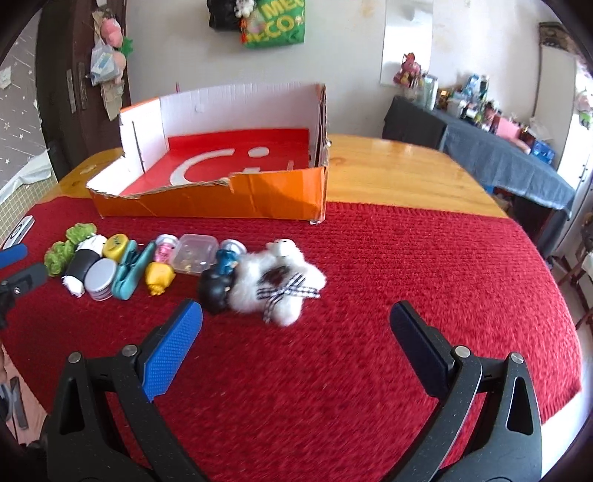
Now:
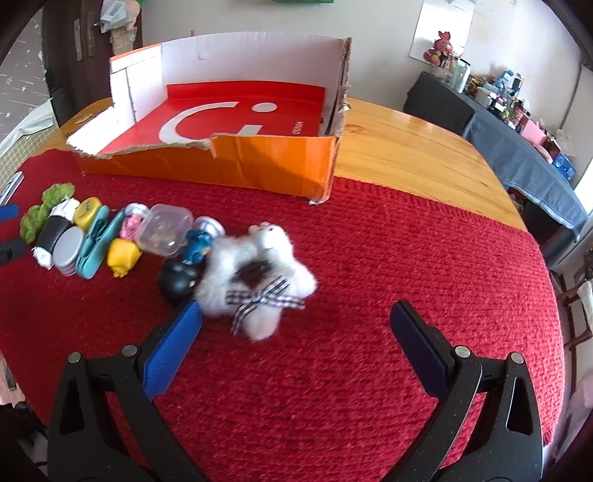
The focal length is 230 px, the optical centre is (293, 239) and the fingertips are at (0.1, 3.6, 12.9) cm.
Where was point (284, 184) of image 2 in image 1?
[289, 210]
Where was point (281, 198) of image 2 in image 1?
[287, 223]
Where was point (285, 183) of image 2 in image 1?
[289, 209]
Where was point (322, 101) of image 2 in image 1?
[307, 141]
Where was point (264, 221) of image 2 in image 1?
[277, 239]
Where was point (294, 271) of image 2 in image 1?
[307, 269]
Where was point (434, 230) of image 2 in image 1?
[416, 230]
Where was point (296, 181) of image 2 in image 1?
[298, 207]
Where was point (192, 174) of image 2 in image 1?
[211, 209]
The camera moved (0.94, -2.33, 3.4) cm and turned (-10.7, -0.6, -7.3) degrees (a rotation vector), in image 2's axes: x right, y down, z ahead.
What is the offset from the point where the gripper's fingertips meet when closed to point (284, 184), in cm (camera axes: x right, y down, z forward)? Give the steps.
Same point in image 1: (289, 210)
Lens distortion: small
Corrected for the turn = (289, 210) rotated by (10.7, 0.6, 7.3) degrees = (298, 165)
Parallax in y = 165 − 184 = -19 px
Pixels from centre = 165 − 239 = -74 px
Depth = (focal length × move down − pixels from centre × move ahead) ÷ parallax = (230 × (-2.33) − (-74) × 3.4) ÷ (-19) = (-535.9 − (-251.6)) ÷ (-19) = -284.3 ÷ (-19) = 15.0 cm
Right of the camera = (x − centre x) × depth ÷ focal length = (284 − 293) × 15.0 ÷ 230 = -0.6 cm
Down from the camera = (y − centre y) × depth ÷ focal length = (184 − 239) × 15.0 ÷ 230 = -3.6 cm
Offset = (right, down, depth) − fingertips = (-0.6, -3.6, 15.0) − (0.1, 3.6, 12.9) = (-0.7, -7.2, 2.1) cm
Between the fingers? no
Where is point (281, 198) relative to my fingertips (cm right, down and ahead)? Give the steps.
Same point in image 1: (287, 223)
Lens distortion: small
Corrected for the turn = (287, 223) rotated by (10.7, 0.6, 7.3) degrees = (294, 178)
Parallax in y = 178 − 198 = -20 px
Pixels from centre = 178 − 239 = -61 px
Depth = (focal length × move down − pixels from centre × move ahead) ÷ parallax = (230 × (-2.33) − (-61) × 3.4) ÷ (-20) = (-535.9 − (-207.4)) ÷ (-20) = -328.5 ÷ (-20) = 16.4 cm
Right of the camera = (x − centre x) × depth ÷ focal length = (281 − 293) × 16.4 ÷ 230 = -0.9 cm
Down from the camera = (y − centre y) × depth ÷ focal length = (198 − 239) × 16.4 ÷ 230 = -2.9 cm
Offset = (right, down, depth) − fingertips = (-0.9, -2.9, 16.4) − (0.1, 3.6, 12.9) = (-1.0, -6.5, 3.5) cm
Between the fingers? no
